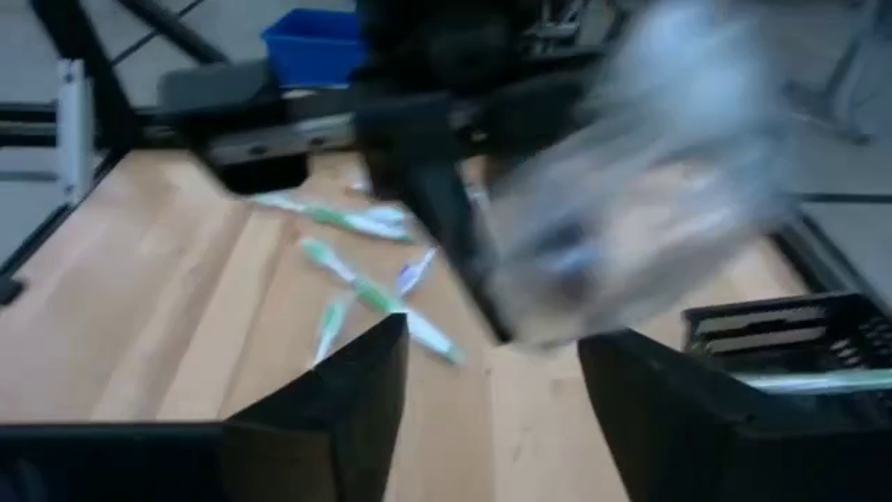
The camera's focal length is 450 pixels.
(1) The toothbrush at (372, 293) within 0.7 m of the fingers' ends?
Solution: Yes.
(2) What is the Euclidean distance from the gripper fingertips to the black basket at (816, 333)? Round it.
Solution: Roughly 38 cm.
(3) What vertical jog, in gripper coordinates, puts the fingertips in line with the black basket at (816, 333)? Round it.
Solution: 13 cm down.
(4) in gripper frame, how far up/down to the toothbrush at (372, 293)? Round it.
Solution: 11 cm down.
